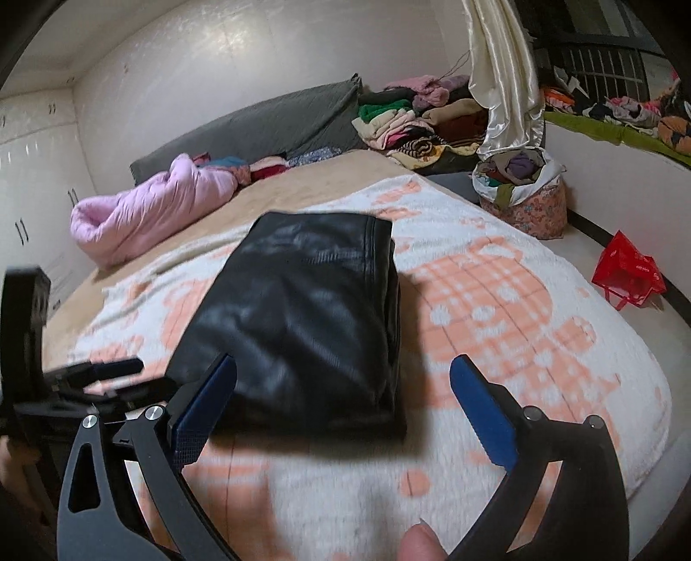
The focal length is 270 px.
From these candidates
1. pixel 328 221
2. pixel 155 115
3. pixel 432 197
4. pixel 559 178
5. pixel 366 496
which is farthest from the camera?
pixel 155 115

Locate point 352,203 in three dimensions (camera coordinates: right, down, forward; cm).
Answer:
(2.3, -20.7, 66.0)

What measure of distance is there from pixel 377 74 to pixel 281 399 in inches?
95.37

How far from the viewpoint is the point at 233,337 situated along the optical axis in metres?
0.20

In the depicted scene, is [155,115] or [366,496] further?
[155,115]

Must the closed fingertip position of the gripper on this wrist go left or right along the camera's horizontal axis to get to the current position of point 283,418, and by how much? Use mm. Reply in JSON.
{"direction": "left", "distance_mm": 41}

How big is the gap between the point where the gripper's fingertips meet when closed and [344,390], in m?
0.03

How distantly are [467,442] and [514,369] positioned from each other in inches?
3.26

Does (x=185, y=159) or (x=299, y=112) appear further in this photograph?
(x=299, y=112)

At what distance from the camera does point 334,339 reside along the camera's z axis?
0.568ft

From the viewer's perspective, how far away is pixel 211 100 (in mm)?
1650

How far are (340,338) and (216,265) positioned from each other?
477mm

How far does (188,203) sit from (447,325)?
1.20 meters

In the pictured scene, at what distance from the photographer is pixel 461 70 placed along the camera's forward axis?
1.45m

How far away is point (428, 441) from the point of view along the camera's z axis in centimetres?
17.0

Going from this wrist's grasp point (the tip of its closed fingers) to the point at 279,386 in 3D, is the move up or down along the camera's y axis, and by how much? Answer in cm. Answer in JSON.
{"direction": "down", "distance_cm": 3.1}

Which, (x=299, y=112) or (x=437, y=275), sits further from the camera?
(x=299, y=112)

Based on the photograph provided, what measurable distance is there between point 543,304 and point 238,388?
0.32 meters

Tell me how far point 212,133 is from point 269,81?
25.41 inches

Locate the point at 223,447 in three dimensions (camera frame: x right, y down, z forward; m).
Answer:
(-0.112, 0.154, 0.194)

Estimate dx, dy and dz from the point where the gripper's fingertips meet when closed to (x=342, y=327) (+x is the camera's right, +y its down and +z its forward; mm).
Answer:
(-2, -6, 51)

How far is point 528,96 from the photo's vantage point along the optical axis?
98.5cm

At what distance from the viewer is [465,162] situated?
1.40 m

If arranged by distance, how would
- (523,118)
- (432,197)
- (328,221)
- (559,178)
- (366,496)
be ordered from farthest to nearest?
(523,118) > (559,178) > (432,197) > (328,221) > (366,496)

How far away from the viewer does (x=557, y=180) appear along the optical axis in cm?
93.5

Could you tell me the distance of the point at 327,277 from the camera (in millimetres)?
229

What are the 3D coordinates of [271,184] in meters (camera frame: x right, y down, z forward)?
(-0.379, -0.520, 1.291)
